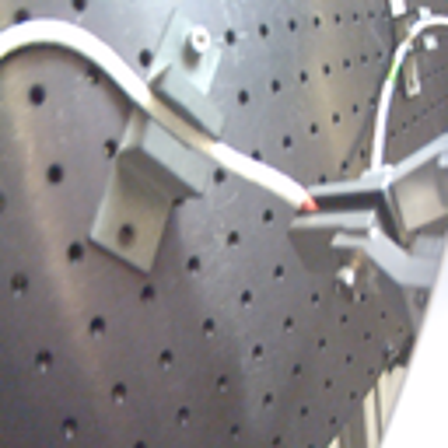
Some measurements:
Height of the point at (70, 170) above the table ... 0 mm
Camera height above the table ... 147 mm
